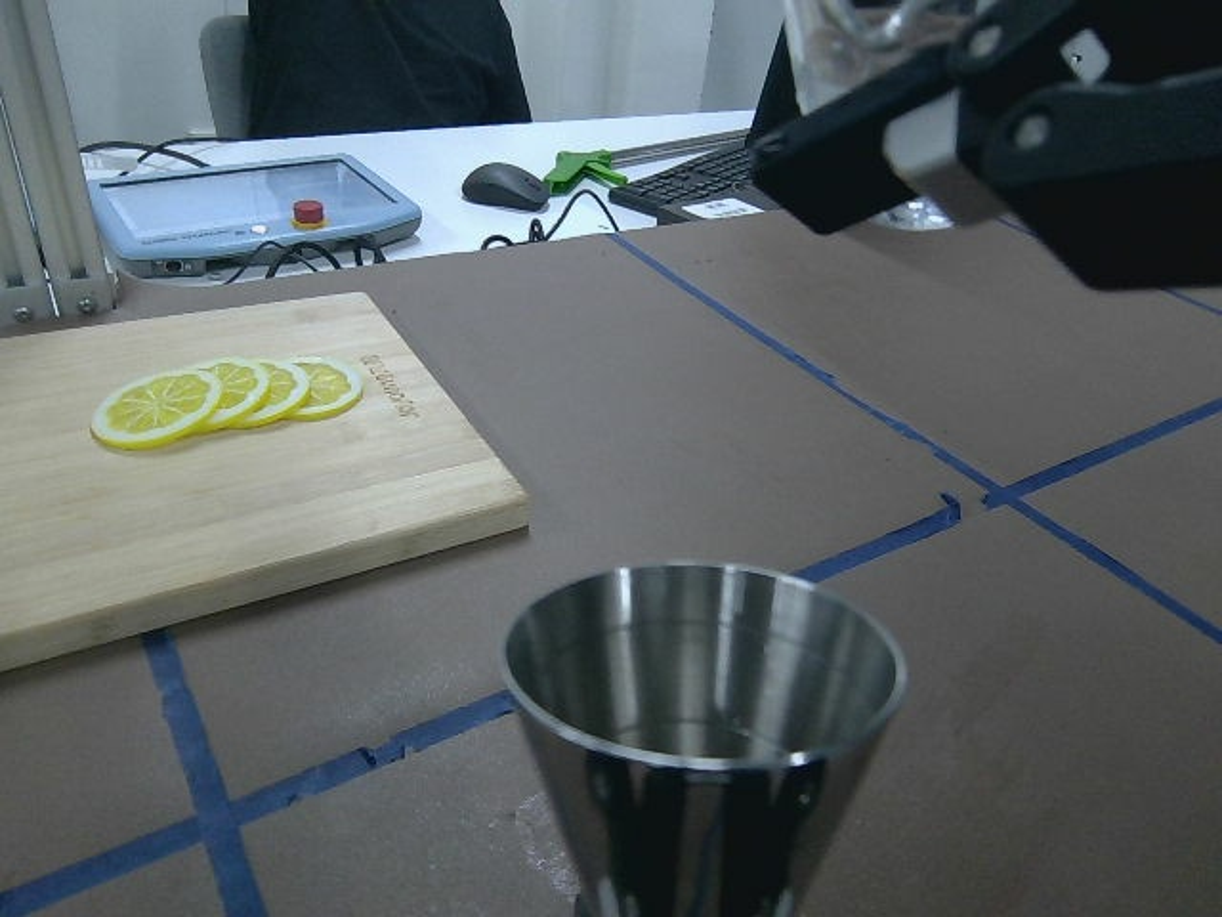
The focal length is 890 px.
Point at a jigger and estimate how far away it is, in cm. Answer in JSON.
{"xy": [707, 705], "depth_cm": 14.0}
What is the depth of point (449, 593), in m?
0.369
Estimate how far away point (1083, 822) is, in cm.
30.5
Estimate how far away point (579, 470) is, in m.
0.451
